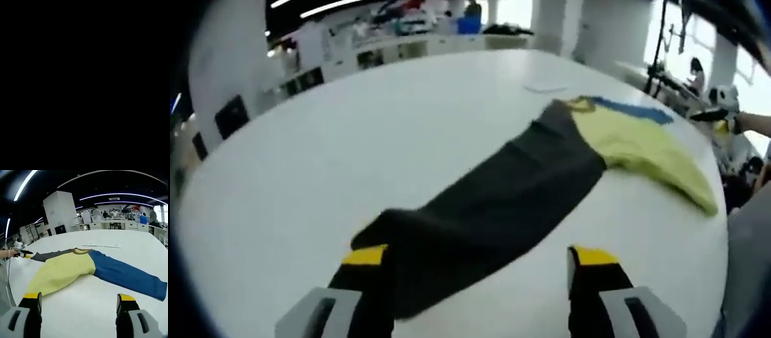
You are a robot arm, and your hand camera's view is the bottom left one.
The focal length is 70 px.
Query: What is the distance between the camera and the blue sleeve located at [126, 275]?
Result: approx. 9.1 in
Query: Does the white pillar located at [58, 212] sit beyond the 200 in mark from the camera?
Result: no
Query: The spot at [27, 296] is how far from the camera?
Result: approx. 2.5 in
